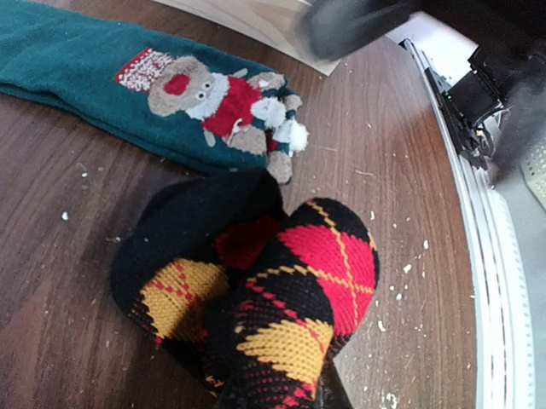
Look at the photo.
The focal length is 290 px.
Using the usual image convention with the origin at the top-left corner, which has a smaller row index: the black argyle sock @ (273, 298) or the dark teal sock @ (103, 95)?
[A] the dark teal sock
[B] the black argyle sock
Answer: [A]
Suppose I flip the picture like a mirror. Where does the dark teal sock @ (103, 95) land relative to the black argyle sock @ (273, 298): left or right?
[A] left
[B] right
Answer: [B]
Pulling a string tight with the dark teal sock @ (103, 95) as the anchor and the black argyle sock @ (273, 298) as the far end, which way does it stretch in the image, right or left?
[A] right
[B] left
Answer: [A]
